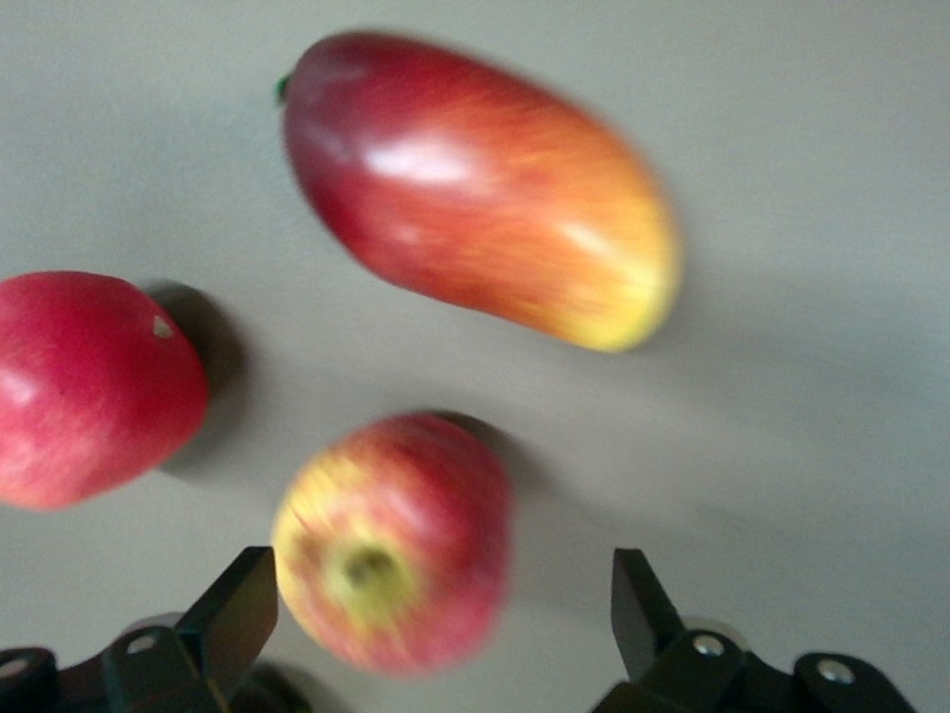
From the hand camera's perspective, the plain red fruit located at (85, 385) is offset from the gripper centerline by 5.5 cm up.
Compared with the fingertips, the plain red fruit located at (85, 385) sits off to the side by 10.6 cm left.
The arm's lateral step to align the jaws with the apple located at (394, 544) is 1.3 cm left.
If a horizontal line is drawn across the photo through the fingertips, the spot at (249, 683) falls below it.
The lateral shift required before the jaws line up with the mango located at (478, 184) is 1.0 cm right.
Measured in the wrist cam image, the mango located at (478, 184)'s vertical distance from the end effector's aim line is 10.8 cm up.
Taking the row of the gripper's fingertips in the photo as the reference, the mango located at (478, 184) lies above it.
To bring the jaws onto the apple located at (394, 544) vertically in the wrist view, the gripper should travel 1.4 cm up.
